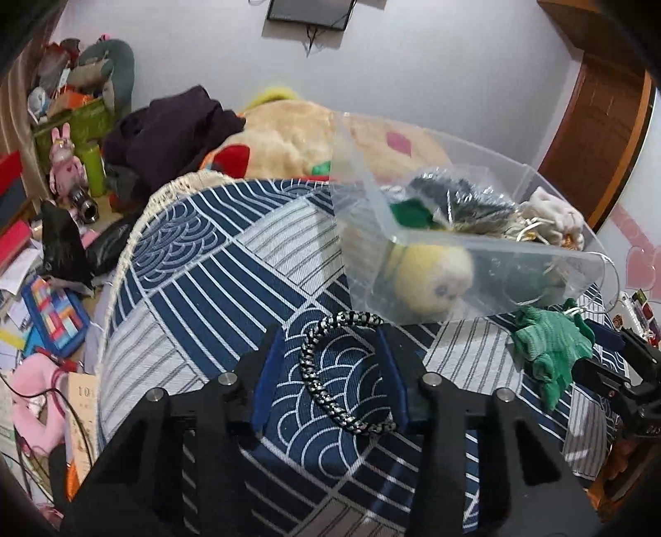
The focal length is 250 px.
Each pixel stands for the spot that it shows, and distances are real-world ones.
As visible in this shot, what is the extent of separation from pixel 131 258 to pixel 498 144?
7.098 feet

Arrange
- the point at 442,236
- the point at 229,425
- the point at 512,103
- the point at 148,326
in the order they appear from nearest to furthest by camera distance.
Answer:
the point at 229,425 → the point at 442,236 → the point at 148,326 → the point at 512,103

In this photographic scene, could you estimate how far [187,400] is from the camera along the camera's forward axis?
0.216 feet

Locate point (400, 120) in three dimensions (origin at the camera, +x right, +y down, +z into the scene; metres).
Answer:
(0.423, -0.900, 1.328)

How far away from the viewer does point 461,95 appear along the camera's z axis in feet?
3.912

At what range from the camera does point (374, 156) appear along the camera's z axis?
220mm

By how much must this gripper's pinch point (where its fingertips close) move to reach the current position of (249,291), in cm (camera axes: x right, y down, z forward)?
(-4.8, -2.1, 1.3)

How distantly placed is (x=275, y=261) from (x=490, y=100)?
192.0 centimetres

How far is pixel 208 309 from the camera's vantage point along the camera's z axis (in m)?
0.131

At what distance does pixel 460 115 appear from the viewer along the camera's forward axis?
1.308 meters

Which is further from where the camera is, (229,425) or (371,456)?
(371,456)

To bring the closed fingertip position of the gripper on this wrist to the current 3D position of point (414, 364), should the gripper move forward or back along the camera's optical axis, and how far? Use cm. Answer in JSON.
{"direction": "back", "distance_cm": 4.7}

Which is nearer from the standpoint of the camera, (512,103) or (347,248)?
(347,248)

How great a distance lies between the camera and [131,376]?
9.2cm

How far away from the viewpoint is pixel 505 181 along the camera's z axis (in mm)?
248

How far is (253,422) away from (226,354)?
0.201 ft

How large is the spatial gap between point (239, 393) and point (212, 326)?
64 mm

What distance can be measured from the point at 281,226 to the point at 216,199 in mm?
70

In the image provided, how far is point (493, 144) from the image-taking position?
57.98 inches

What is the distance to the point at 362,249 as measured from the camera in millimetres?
121

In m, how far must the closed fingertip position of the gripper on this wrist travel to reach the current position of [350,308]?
0.021

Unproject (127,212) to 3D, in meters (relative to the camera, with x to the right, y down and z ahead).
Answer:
(-0.499, -0.133, 0.463)

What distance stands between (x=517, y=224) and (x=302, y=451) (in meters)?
0.195

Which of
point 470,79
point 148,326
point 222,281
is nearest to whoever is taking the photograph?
point 148,326

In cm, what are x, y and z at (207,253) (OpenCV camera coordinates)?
(-8.4, -1.0, 15.8)

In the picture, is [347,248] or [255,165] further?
[255,165]

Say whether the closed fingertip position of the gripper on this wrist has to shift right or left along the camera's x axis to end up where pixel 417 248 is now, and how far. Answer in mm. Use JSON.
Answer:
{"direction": "right", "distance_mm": 31}
